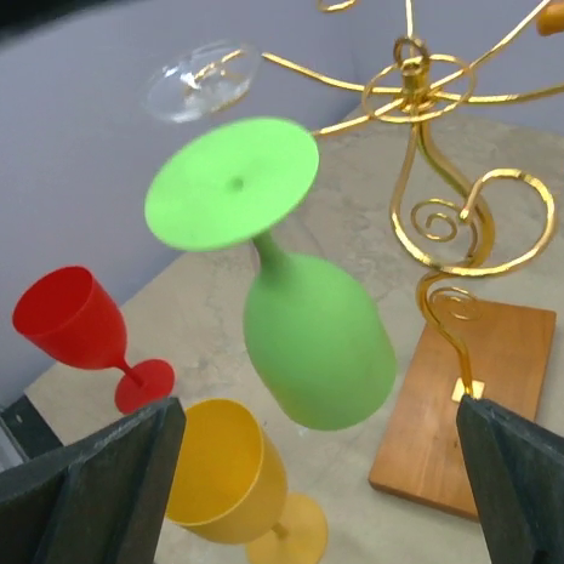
The lateral correction needed for the rack curl seen at (422,102) is to the right.
Relative to the camera, the rack curl seen at (422,102) sits at a depth of 0.26 meters.
